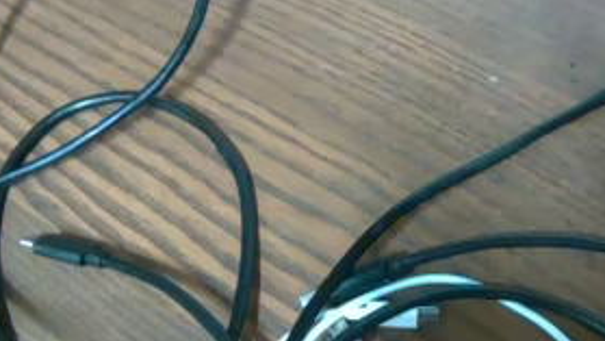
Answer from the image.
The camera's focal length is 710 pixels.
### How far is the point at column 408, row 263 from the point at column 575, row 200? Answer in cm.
6.3 centimeters

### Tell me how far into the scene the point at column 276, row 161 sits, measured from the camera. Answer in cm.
26.6 centimeters

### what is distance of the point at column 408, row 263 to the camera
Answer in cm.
23.4 centimeters

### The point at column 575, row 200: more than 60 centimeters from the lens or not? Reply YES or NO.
NO

